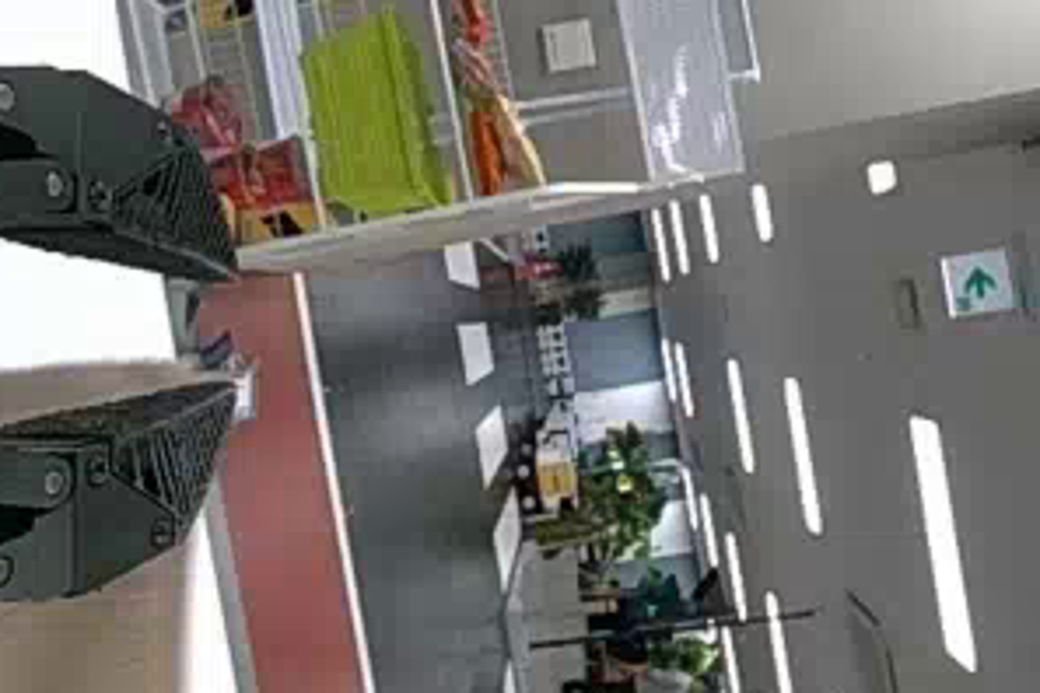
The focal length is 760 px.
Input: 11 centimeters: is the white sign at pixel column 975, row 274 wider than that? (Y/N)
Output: Y
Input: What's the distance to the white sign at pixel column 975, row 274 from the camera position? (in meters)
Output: 2.749
